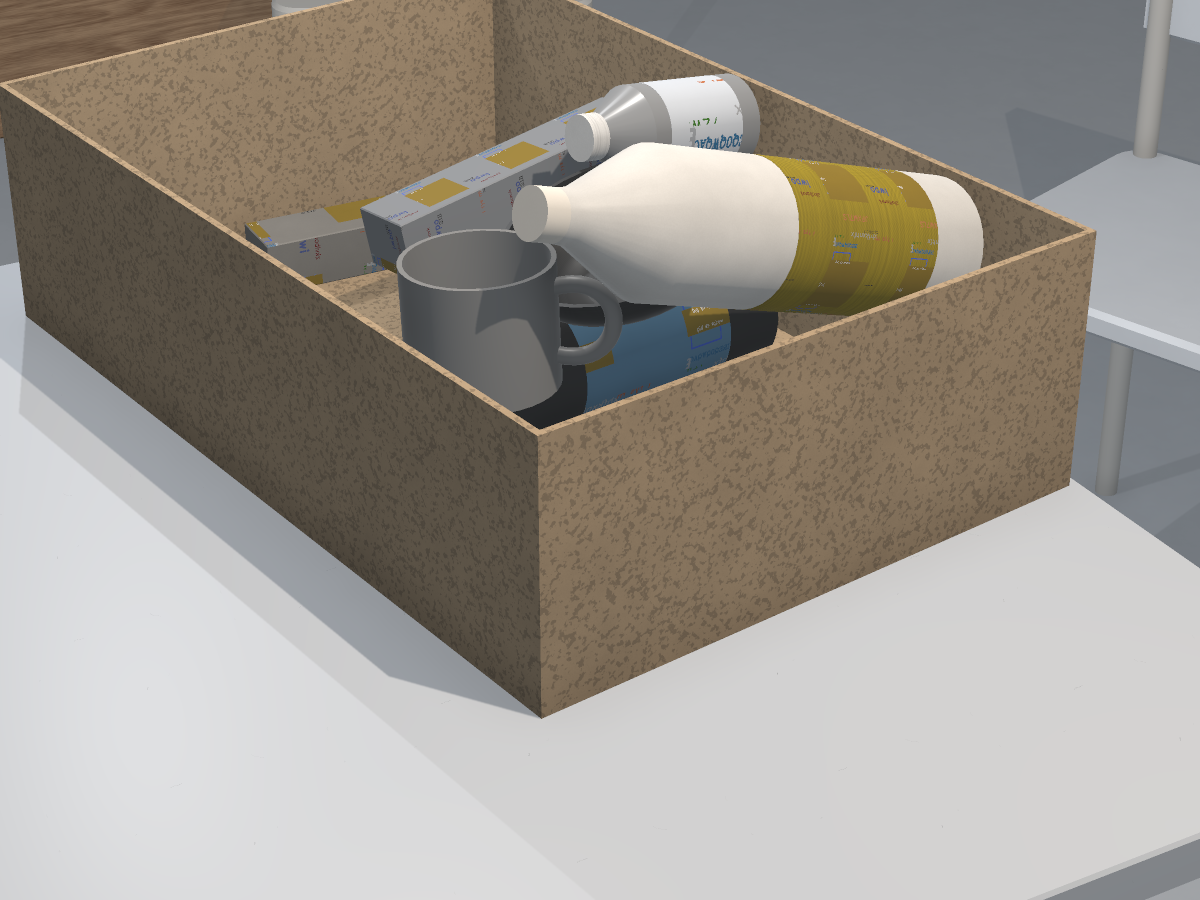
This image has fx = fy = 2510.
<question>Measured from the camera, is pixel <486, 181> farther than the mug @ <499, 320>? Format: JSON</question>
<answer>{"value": true}</answer>
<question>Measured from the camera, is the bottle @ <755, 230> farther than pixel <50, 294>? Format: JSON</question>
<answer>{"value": false}</answer>
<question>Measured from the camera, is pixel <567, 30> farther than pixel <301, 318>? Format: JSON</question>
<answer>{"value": true}</answer>
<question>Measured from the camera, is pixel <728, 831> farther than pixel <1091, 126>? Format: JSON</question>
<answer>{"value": false}</answer>
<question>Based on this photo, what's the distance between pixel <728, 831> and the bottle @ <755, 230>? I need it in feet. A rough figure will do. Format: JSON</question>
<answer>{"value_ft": 1}</answer>
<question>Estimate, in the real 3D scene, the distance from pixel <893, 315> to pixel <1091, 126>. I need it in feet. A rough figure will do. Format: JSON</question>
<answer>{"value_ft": 10}</answer>
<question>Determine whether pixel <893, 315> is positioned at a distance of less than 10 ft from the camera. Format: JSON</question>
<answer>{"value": true}</answer>
